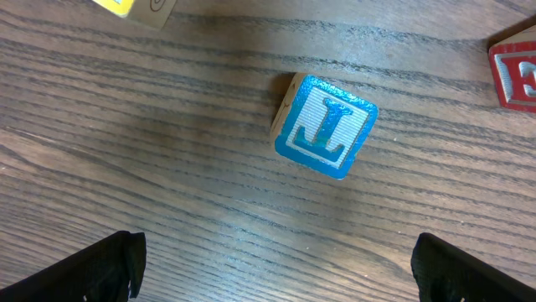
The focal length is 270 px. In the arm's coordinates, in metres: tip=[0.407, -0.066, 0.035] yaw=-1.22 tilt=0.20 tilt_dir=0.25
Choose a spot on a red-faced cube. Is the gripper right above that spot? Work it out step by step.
Red-faced cube: at (512, 54)
Where the gripper would land: (265, 198)
Error right in the image ≈ 0.097 m
Error up in the image ≈ 0.068 m
Image right, in the arm's axes = (cos(yaw), sin(yaw)) = (cos(-1.22), sin(-1.22)) = (0.344, -0.939)
Image up, in the arm's axes = (-sin(yaw), cos(yaw)) = (0.939, 0.344)
Move = error right · image right + error up · image up = 0.097 · (0.344, -0.939) + 0.068 · (0.939, 0.344) = (0.097, -0.068) m
Goal = tip + move = (0.407, -0.066) + (0.097, -0.068) = (0.504, -0.134) m
Distance to move = √(0.097² + (-0.068)²) = 0.118 m
Lined up (within 0.02 m)? 0.118 ≥ 0.02, so no
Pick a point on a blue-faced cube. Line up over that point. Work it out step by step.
Blue-faced cube: at (324, 120)
Where the gripper would land: (265, 198)
Error right in the image ≈ 0.020 m
Error up in the image ≈ 0.043 m
Image right, in the arm's axes = (cos(yaw), sin(yaw)) = (cos(-1.22), sin(-1.22)) = (0.344, -0.939)
Image up, in the arm's axes = (-sin(yaw), cos(yaw)) = (0.939, 0.344)
Move = error right · image right + error up · image up = 0.020 · (0.344, -0.939) + 0.043 · (0.939, 0.344) = (0.047, -0.004) m
Goal = tip + move = (0.407, -0.066) + (0.047, -0.004) = (0.454, -0.070) m
Distance to move = √(0.047² + (-0.004)²) = 0.047 m
Lined up already (within 0.02 m)? 0.047 ≥ 0.02, so no
